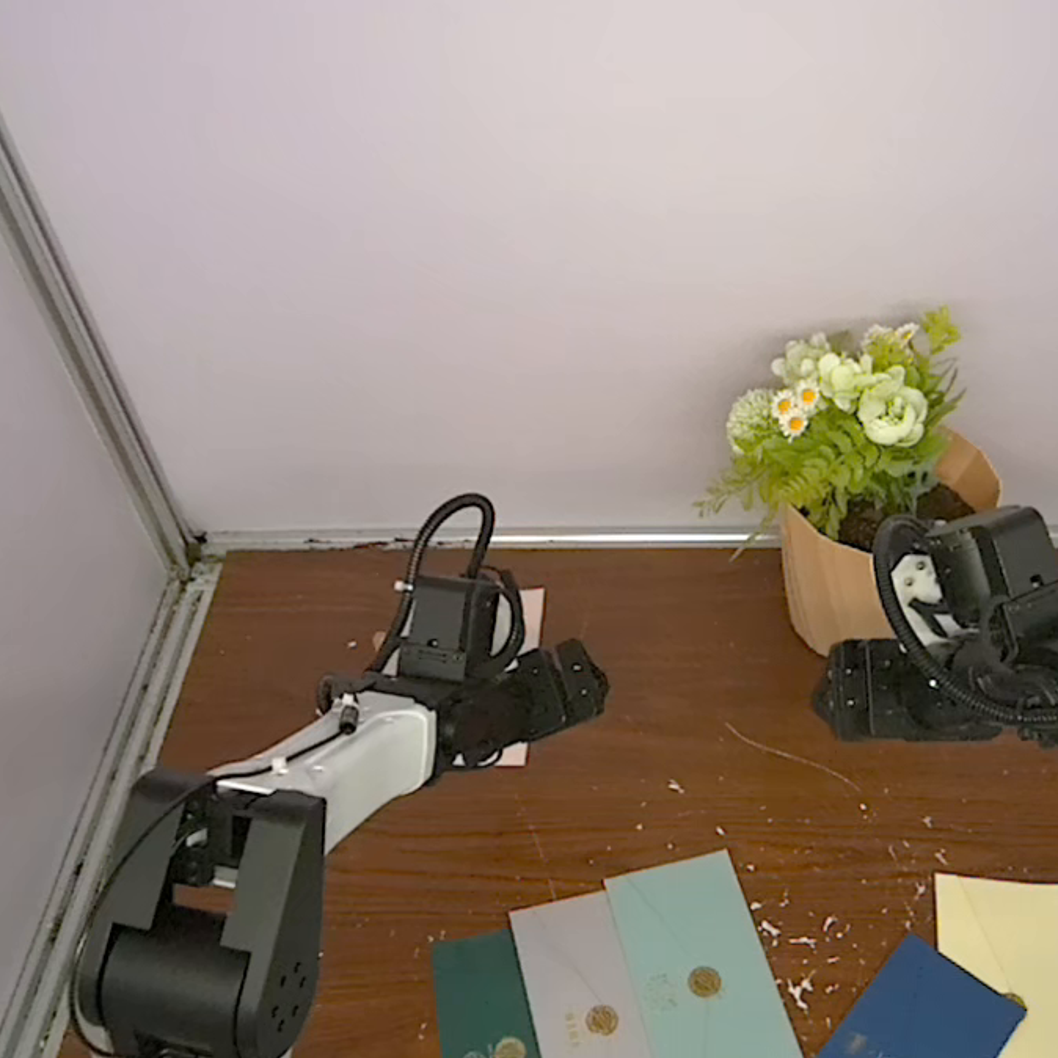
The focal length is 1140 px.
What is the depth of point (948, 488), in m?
1.105
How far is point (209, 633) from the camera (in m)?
1.176
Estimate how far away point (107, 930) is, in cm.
53.0
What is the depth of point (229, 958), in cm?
52.4
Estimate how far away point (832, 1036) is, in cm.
88.9
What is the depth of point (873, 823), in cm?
101.5
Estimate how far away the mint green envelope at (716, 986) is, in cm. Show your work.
Actual size ≈ 10.4 cm
Edge pixels: (657, 1012), (775, 961)
Size in the image = √((775 − 657)² + (1012 − 961)²) = 129 px
Distance = focal length × actual size / size in the image = 1140 × 10.4 / 129 = 91.9 cm
